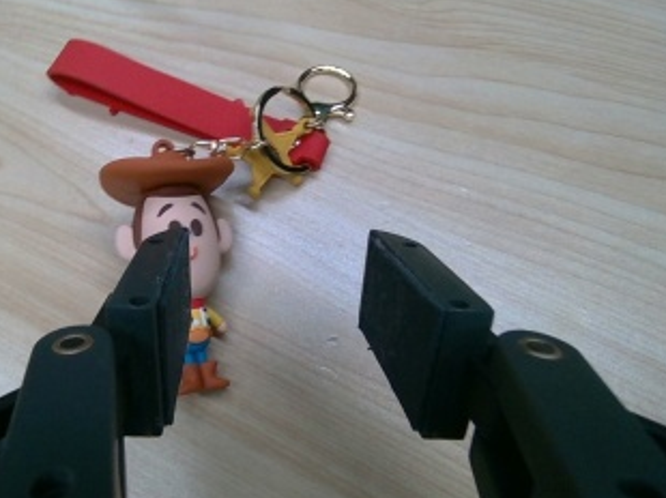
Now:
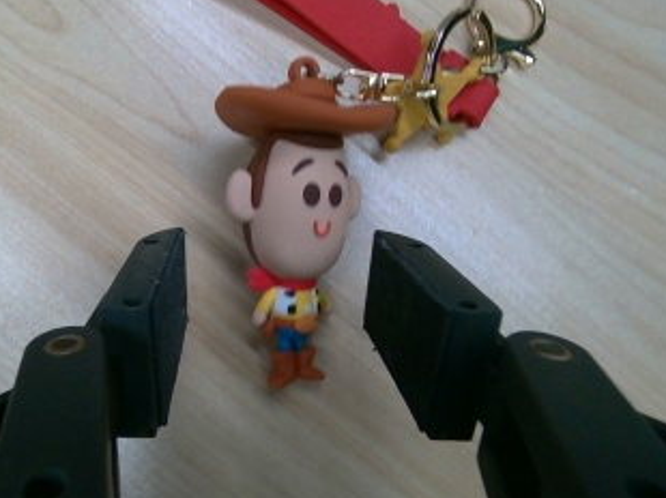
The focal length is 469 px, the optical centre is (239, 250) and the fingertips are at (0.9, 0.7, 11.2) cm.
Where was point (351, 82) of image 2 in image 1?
[200, 150]
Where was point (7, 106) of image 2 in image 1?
out of view
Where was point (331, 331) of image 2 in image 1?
[228, 344]
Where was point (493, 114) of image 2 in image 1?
[331, 157]
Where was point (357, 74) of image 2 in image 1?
[203, 143]
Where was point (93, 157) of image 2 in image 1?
[27, 249]
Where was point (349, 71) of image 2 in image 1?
[196, 143]
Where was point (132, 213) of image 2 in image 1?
[59, 284]
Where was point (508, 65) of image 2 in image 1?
[328, 119]
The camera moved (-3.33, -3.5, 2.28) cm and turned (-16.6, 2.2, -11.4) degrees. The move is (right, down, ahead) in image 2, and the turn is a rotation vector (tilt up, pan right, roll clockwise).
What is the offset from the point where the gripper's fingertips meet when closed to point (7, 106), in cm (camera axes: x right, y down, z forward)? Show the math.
In image 1: out of view, so can't triangulate
Estimated depth ≈ 12.4 cm
Right of the camera = (x - centre x) · depth / focal length = (7 - 239) · 12.4 / 469 = -6.1 cm
Down from the camera = (y - centre y) · depth / focal length = (106 - 250) · 12.4 / 469 = -3.8 cm
From the fingertips = (right, down, depth) - fingertips = (-6.1, -3.8, 12.4) - (0.9, 0.7, 11.2) = (-7.0, -4.5, 1.2) cm
Between the fingers? no
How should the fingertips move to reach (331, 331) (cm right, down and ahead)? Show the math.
In image 1: (228, 344)
Lens distortion: small
Without the rotation = (228, 344) rotated by (16.6, -2.2, 11.4) degrees = (206, 202)
Disparity in y = 202 - 331 = -129 px
Pixels from centre = 202 - 250 = -48 px
Depth = (focal length · move down - pixels from centre · move ahead) / disparity = (469 · (-3.5) - (-48) · 2.28) / (-129) = (-1641.5 - (-109.44)) / (-129) = -1532.06 / (-129) = 11.9 cm
Right of the camera = (x - centre x) · depth / focal length = (331 - 239) · 11.9 / 469 = 2.3 cm
Down from the camera = (y - centre y) · depth / focal length = (331 - 250) · 11.9 / 469 = 2.1 cm
From the fingertips = (right, down, depth) - fingertips = (2.3, 2.1, 11.9) - (0.9, 0.7, 11.2) = (1.4, 1.4, 0.7) cm
Between the fingers? maybe
